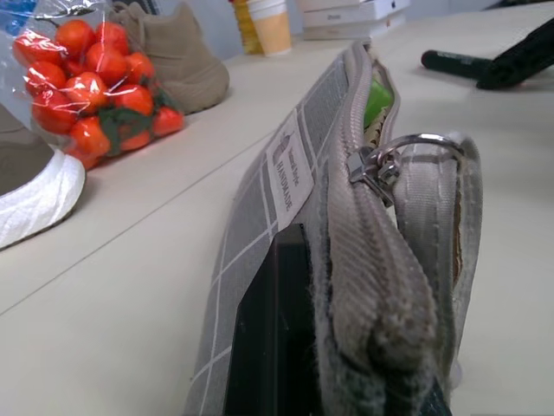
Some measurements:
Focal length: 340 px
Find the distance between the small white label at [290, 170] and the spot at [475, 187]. My estimate is 7.2 cm.
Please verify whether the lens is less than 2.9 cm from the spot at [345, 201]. No.
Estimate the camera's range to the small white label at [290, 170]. Close to 12.9 cm.
